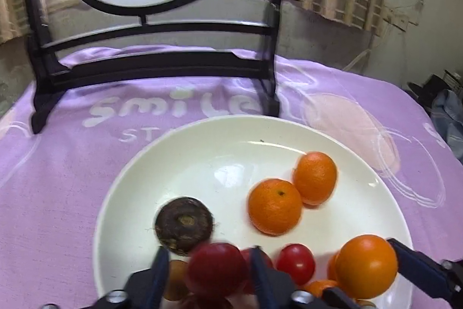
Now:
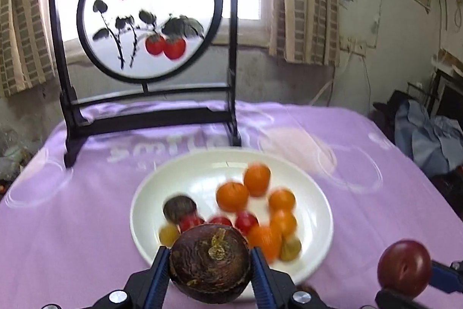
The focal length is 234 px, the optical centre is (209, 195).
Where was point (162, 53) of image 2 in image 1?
out of view
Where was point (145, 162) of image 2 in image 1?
[136, 129]
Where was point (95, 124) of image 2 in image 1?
[74, 72]
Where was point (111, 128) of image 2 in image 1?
[97, 78]
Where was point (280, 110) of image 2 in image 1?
[323, 72]
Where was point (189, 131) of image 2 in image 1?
[204, 85]
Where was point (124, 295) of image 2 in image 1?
on the gripper
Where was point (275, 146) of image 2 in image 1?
[324, 120]
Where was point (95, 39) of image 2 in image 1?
out of view
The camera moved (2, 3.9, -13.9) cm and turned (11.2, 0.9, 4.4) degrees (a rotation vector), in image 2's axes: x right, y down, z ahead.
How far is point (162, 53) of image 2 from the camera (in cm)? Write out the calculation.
In image 1: out of view, so can't triangulate
Estimated depth ≈ 36.0 cm
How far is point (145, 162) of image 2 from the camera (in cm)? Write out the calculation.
In image 1: (136, 129)
Lens distortion: too large to triangulate
Estimated depth ≈ 40.3 cm
